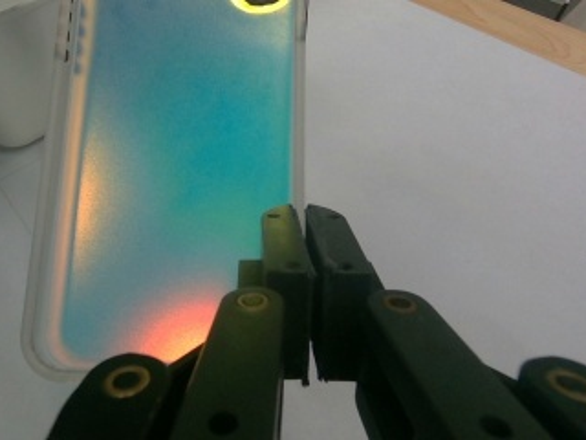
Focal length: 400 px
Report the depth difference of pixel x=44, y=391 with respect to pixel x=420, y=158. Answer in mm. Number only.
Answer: -89
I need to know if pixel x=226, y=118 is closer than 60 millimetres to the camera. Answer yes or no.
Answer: no
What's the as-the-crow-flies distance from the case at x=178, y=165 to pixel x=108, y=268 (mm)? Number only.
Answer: 35
